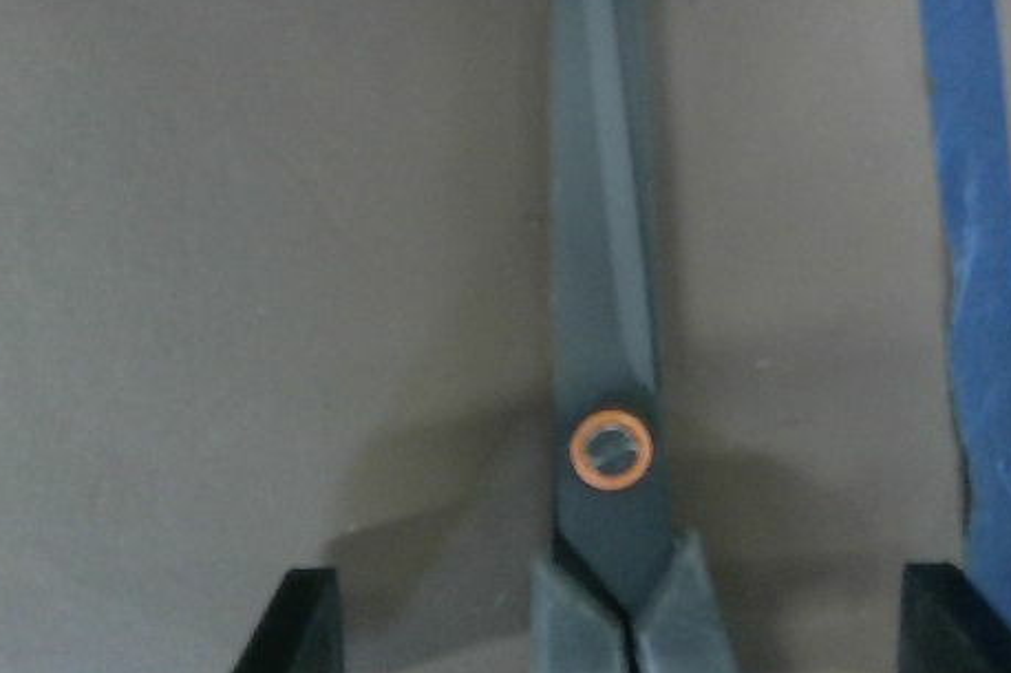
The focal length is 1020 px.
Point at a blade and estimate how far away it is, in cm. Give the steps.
Position in the image: (614, 532)
Edge pixels: (552, 204), (649, 199)
Size in the image = sqrt((649 - 552)^2 + (204 - 199)^2) = 97 px
Physical size ≈ 1.3 cm
Depth = focal length * physical size / size in the image = 1020 * 1.3 / 97 = 13.7 cm
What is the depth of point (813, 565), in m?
0.149
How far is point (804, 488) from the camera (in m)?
0.147
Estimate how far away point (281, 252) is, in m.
0.140
